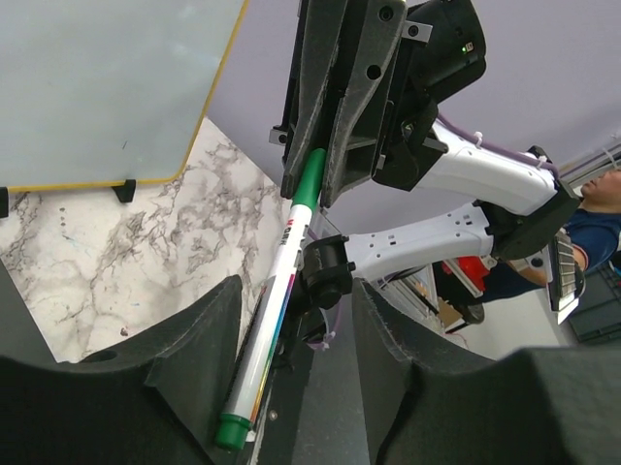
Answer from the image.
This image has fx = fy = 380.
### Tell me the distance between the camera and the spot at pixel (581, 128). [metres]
Approximately 0.672 metres

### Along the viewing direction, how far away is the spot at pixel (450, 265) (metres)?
Approximately 1.468 metres

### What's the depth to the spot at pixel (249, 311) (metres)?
Approximately 0.562 metres

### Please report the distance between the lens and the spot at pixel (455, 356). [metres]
Approximately 0.075 metres

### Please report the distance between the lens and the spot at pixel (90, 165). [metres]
Approximately 0.421 metres

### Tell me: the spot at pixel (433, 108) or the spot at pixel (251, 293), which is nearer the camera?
The spot at pixel (433, 108)

